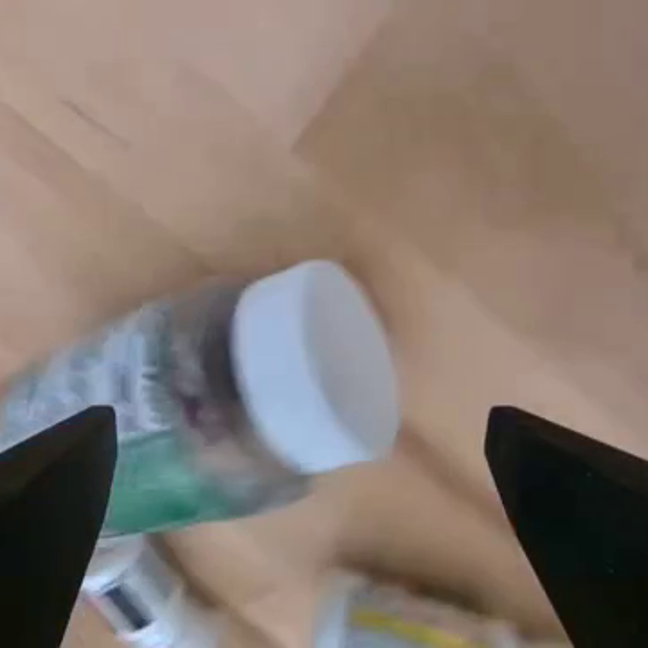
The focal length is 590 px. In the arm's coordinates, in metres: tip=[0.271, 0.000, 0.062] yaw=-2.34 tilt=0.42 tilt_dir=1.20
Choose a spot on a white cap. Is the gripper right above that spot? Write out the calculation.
White cap: at (312, 348)
Where the gripper would land: (337, 371)
Error right in the image ≈ -0.006 m
Error up in the image ≈ 0.004 m
Image right, in the arm's axes = (cos(yaw), sin(yaw)) = (cos(-2.34), sin(-2.34)) = (-0.696, -0.718)
Image up, in the arm's axes = (-sin(yaw), cos(yaw)) = (0.718, -0.696)
Move = error right · image right + error up · image up = -0.006 · (-0.696, -0.718) + 0.004 · (0.718, -0.696) = (0.007, 0.002) m
New position = tip + move = (0.271, 0.000) + (0.007, 0.002) = (0.278, 0.002) m
Length of the move = √(0.007² + 0.002²) = 0.007 m
Lined up (within 0.02 m)? 0.007 < 0.02, so yes
